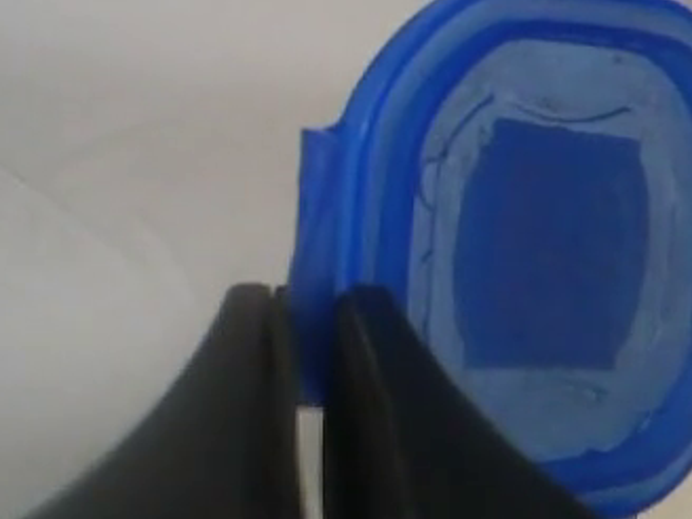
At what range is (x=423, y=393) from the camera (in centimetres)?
9.5

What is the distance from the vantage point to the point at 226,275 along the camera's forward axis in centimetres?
44.2

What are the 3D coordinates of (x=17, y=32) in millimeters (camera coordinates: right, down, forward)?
(-132, -91, 408)

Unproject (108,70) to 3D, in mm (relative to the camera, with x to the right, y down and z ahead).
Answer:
(-97, -77, 419)

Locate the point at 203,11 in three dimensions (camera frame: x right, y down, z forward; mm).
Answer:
(-60, -103, 424)

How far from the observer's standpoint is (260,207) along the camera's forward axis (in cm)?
44.1

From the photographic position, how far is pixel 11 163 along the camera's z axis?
415 millimetres

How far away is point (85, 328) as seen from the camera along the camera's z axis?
431mm

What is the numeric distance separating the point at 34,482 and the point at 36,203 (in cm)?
11.3

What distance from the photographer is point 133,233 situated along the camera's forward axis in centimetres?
43.0

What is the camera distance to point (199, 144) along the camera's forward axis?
0.432m

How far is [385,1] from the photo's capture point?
0.441 meters

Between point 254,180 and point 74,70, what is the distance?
8.7 cm

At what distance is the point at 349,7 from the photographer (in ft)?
1.438
